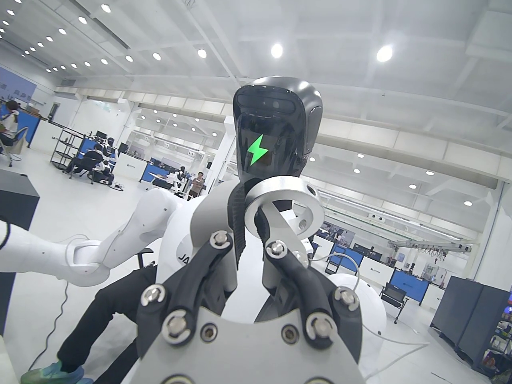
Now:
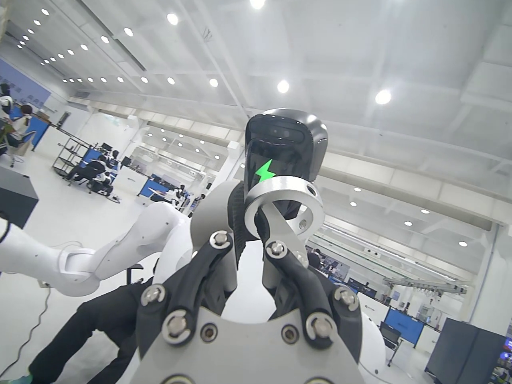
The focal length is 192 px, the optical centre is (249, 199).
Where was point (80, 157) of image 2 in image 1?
[76, 149]
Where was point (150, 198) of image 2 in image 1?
[152, 182]
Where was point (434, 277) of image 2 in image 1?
[439, 237]
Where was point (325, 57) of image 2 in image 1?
[320, 14]
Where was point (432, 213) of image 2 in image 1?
[437, 174]
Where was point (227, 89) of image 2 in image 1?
[217, 59]
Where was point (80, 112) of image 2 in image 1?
[69, 102]
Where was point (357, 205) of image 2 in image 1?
[361, 172]
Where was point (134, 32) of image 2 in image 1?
[112, 8]
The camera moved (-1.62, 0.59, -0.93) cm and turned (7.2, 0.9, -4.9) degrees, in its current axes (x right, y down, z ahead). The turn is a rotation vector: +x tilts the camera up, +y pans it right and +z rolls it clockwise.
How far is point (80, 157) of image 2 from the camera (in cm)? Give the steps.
In image 1: (76, 149)
Lens distortion: too large to triangulate
Depth by eye ~ 432.9 cm
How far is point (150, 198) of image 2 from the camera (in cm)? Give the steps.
In image 1: (152, 182)
Lens distortion: small
With the camera's turn undone = (152, 182) rotated by (-7.2, -0.9, 4.9) degrees = (150, 198)
Disparity in x = 150 - 150 = 0 px, too small to triangulate
Depth by eye ~ 614.8 cm
